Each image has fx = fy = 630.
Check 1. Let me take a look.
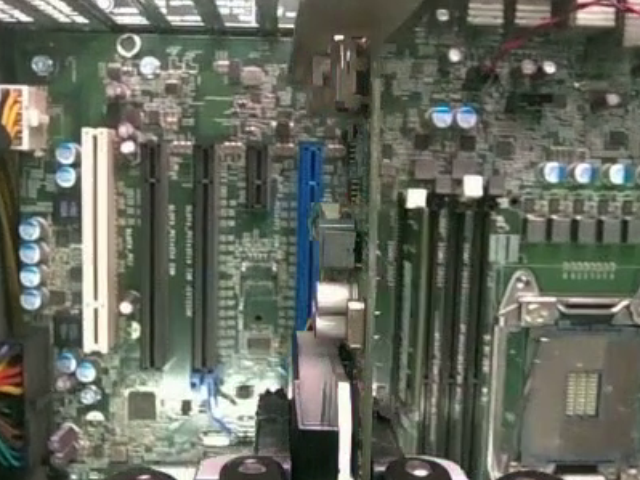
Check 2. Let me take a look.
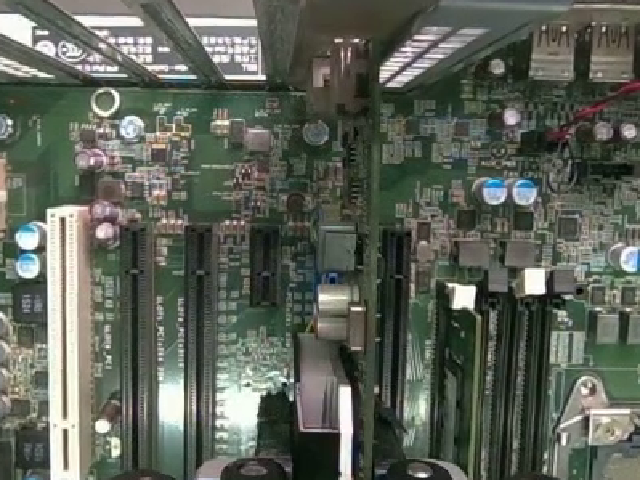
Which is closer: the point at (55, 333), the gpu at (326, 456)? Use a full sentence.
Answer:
The nearer to the camera, of the point at (55, 333) and the gpu at (326, 456), is the gpu at (326, 456).
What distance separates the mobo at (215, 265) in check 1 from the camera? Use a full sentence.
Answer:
The range from the camera to the mobo at (215, 265) in check 1 is 0.250 meters.
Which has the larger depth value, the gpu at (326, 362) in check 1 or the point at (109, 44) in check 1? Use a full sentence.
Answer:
Comparing the point at (109, 44) in check 1 and the gpu at (326, 362) in check 1, the more distant object is the point at (109, 44) in check 1.
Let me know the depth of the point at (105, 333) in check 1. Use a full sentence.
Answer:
The point at (105, 333) in check 1 has a depth from the camera of 0.239 meters.
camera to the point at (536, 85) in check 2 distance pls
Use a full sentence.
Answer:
The camera sees the point at (536, 85) in check 2 at a depth of 0.200 meters.
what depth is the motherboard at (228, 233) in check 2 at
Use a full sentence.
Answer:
The distance between the lens and the motherboard at (228, 233) in check 2 is 0.202 meters.
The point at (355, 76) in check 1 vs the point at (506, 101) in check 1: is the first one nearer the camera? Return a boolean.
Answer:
true
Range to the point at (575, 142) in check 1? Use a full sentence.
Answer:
The distance between the lens and the point at (575, 142) in check 1 is 0.257 meters.
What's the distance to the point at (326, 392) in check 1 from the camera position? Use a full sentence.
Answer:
The point at (326, 392) in check 1 sits 0.130 meters from the camera.
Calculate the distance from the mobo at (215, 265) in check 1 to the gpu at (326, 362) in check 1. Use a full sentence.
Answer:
The actual distance between the mobo at (215, 265) in check 1 and the gpu at (326, 362) in check 1 is close to 0.118 meters.
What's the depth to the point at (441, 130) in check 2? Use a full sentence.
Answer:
The estimated depth of the point at (441, 130) in check 2 from the camera is 0.203 meters.
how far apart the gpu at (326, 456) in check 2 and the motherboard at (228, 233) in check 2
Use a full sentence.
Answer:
Measured in 3D, the distance from the gpu at (326, 456) in check 2 to the motherboard at (228, 233) in check 2 is 0.098 meters.
